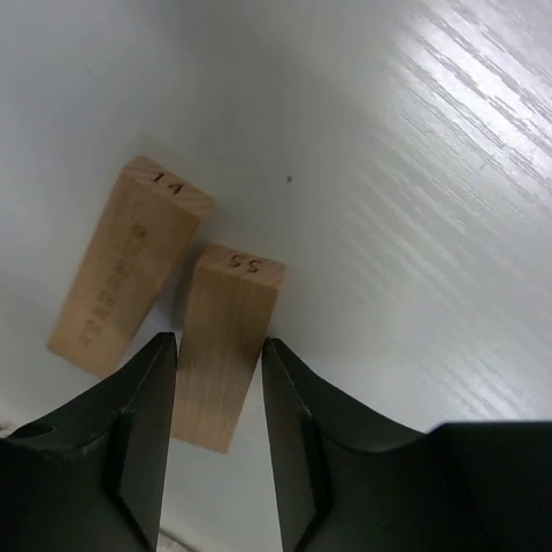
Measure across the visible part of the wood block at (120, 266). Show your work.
Real size ≈ 2.4 cm
Edges: (87, 247), (161, 290)
Size in pixels = √((161 − 87)² + (290 − 247)²) = 86 px
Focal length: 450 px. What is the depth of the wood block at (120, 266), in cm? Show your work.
Depth = focal length × real size / size in pixels = 450 × 2.4 / 86 = 12.6 cm
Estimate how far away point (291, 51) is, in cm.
10.5
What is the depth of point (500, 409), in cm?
14.3
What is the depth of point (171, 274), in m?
0.143
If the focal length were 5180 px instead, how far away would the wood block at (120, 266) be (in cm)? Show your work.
Depth = focal length × real size / size in pixels = 5180 × 2.4 / 86 = 144.6 cm
